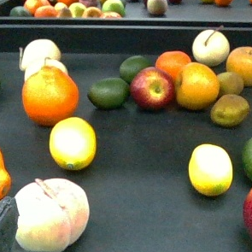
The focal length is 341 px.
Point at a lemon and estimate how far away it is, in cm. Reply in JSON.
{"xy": [210, 169], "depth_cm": 42.4}
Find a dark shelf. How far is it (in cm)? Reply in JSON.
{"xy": [133, 149], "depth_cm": 54.7}
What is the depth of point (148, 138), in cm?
57.5
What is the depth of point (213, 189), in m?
0.424
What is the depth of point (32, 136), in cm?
58.2
